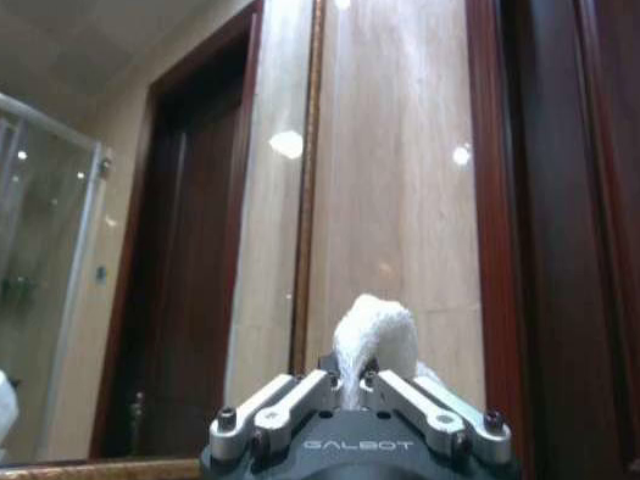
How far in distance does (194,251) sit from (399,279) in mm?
958

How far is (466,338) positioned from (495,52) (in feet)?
1.48

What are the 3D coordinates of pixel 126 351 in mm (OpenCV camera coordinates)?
(-773, 332, 1589)

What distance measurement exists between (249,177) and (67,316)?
3.935 feet

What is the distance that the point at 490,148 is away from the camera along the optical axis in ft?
2.60

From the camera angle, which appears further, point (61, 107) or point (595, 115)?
point (61, 107)

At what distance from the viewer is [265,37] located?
1401 millimetres

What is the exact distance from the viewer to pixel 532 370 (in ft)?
2.33

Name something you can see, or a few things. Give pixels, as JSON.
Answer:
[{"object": "towel", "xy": [372, 336]}]

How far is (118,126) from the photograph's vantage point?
6.647 feet

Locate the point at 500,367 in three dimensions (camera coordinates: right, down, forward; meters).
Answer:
(0.318, 0.169, 0.698)

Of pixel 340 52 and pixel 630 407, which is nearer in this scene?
pixel 630 407

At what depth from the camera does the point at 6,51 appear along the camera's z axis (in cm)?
198.6

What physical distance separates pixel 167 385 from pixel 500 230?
1.25m

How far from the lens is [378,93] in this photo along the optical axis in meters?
1.03

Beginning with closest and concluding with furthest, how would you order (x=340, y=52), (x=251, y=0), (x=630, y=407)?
(x=630, y=407)
(x=340, y=52)
(x=251, y=0)

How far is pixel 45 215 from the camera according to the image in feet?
6.59

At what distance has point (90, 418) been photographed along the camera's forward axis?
1.57 meters
